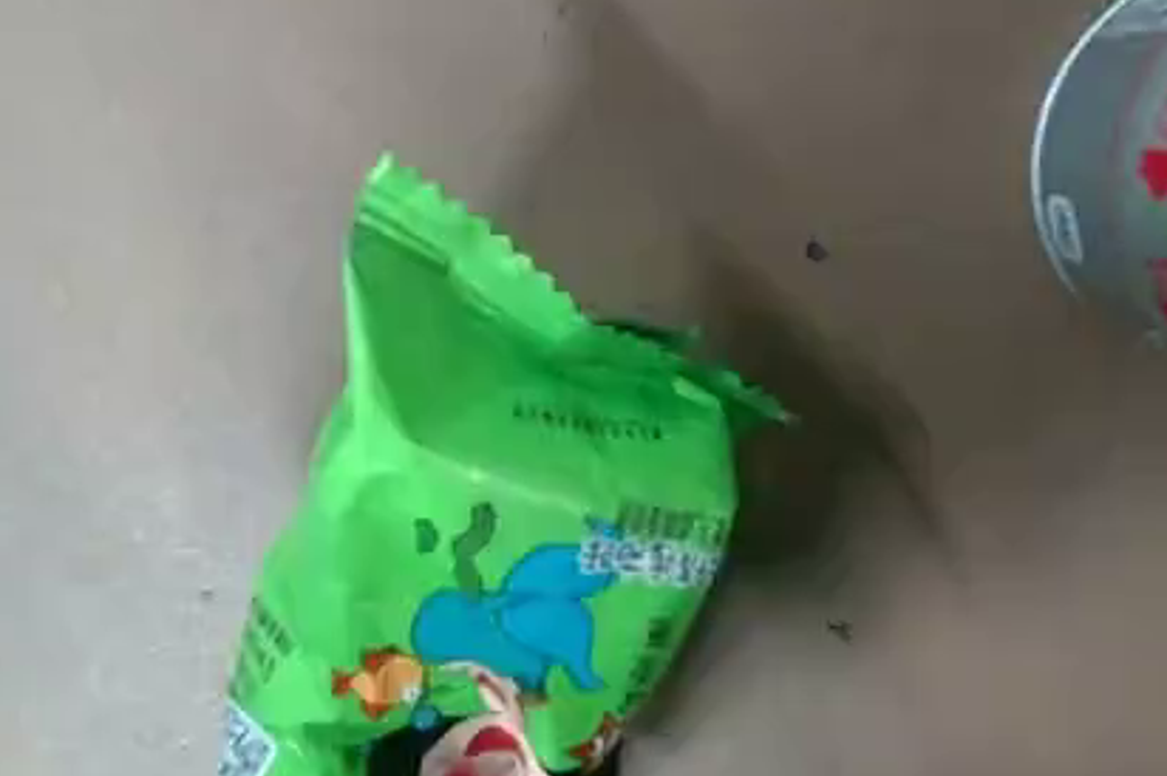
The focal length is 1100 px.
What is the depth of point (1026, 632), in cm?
16.3
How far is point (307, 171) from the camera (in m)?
0.15
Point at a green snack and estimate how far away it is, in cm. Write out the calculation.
Location: (494, 562)
Opposite edges: (293, 519), (656, 686)
Apparent span = √((656 − 293)² + (686 − 519)²) = 400 px
Real span ≈ 4.7 cm
Depth = focal length × real span ÷ apparent span = 1100 × 4.7 ÷ 400 = 12.9 cm
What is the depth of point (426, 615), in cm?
11.9
